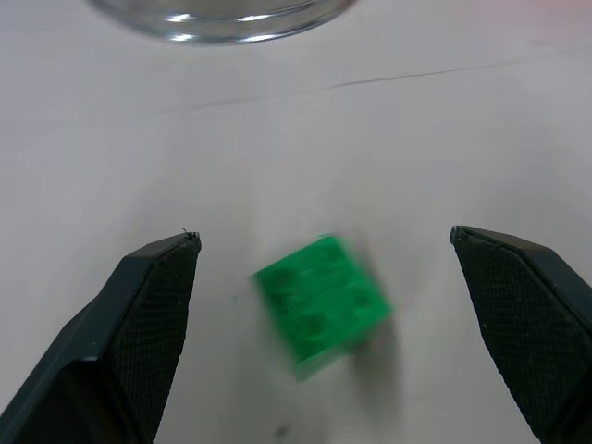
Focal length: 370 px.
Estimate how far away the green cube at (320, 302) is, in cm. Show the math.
Physical size: about 3.5 cm
Edges: (277, 326), (368, 277)
Size in pixels = sqrt((368 - 277)^2 + (326 - 277)^2) = 103 px
Distance = focal length * physical size / size in pixels = 370 * 3.5 / 103 = 12.6 cm
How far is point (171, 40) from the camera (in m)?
0.252
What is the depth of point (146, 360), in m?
0.066
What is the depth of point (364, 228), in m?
0.168
